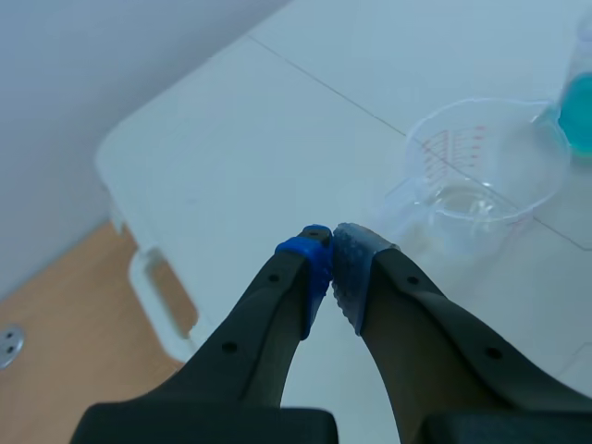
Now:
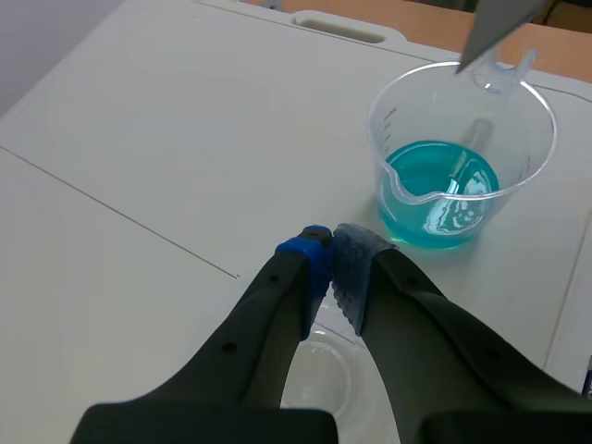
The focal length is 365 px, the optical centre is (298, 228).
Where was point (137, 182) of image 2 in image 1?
[341, 77]
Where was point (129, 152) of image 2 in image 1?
[338, 56]
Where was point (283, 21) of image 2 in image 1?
out of view
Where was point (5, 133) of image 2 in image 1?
[247, 33]
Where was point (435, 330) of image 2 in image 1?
on the gripper
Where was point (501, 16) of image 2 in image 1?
out of view
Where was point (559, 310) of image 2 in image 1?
out of view
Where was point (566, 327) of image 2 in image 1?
out of view
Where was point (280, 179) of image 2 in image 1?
[459, 91]
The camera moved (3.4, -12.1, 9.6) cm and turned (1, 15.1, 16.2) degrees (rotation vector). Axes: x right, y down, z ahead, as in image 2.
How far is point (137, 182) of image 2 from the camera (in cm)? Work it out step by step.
In image 1: (341, 77)
Lens distortion: small
Without the rotation = (341, 77) rotated by (-1, -15.1, -16.2) degrees = (202, 89)
Shift in y = 89 - 182 = -93 px
Pixels from centre = 89 - 228 = -139 px
Depth = (focal length * move down - pixels from centre * move ahead) / shift = (365 * (-12.1) - (-139) * 9.6) / (-93) = (-4416.5 - (-1334.4)) / (-93) = -3082.1 / (-93) = 33.1 cm
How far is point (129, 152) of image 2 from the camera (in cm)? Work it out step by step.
In image 1: (338, 56)
Lens distortion: small
Without the rotation = (338, 56) rotated by (-1, -15.1, -16.2) degrees = (193, 69)
Shift in y = 69 - 152 = -83 px
Pixels from centre = 69 - 228 = -159 px
Depth = (focal length * move down - pixels from centre * move ahead) / shift = (365 * (-12.1) - (-159) * 9.6) / (-83) = (-4416.5 - (-1526.4)) / (-83) = -2890.1 / (-83) = 34.8 cm
